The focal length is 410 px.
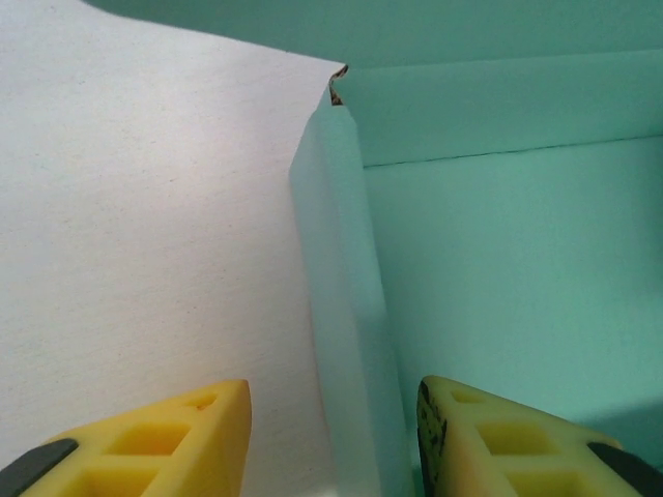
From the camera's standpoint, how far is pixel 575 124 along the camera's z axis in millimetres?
110

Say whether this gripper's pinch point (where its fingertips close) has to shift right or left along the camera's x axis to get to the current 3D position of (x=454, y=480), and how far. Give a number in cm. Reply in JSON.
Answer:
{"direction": "right", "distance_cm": 1.9}

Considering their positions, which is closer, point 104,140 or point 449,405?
point 449,405

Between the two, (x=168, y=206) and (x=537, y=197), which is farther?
(x=537, y=197)

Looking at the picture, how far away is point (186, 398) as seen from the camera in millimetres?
80

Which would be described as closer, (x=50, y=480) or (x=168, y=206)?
(x=50, y=480)

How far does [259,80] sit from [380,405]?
0.08 meters

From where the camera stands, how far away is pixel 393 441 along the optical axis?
2.54 inches

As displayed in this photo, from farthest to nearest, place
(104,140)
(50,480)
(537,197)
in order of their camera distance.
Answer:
(537,197) → (104,140) → (50,480)

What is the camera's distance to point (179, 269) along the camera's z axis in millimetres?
97

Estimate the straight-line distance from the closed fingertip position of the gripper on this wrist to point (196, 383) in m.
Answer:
0.03

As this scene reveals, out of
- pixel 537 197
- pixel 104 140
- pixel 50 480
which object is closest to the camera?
pixel 50 480

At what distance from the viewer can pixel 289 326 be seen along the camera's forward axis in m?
0.10

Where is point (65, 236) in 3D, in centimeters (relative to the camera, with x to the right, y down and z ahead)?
(-6.0, -0.3, 9.2)

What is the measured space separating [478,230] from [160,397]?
0.09 m

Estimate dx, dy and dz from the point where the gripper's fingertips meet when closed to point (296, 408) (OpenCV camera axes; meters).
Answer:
(-0.010, 0.005, 0.008)

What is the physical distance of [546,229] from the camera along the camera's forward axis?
119 millimetres

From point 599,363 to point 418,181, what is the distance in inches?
3.03

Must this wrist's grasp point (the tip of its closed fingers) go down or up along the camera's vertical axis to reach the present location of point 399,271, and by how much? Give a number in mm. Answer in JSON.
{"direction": "up", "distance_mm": 28}

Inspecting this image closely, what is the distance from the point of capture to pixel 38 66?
3.68 inches

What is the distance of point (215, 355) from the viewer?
0.320 ft

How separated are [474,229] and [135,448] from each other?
95mm

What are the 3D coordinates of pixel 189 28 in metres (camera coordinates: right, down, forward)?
(-0.035, -0.055, 0.101)

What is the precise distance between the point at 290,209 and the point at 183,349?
43 millimetres

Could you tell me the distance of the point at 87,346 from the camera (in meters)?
0.09

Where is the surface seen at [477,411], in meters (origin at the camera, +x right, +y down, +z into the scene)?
(0.027, 0.030, 0.073)

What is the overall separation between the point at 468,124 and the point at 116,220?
87 millimetres
